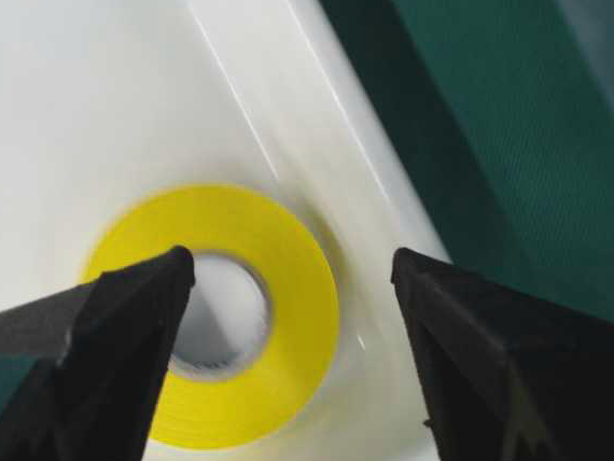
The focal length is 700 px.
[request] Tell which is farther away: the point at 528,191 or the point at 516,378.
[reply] The point at 528,191 is the more distant one.
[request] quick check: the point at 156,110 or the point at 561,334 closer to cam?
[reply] It's the point at 561,334.
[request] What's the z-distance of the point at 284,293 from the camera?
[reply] Around 0.203 m.
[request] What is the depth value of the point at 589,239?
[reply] I'd say 0.236 m.
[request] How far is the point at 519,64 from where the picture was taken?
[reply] The point at 519,64 sits about 0.239 m away.
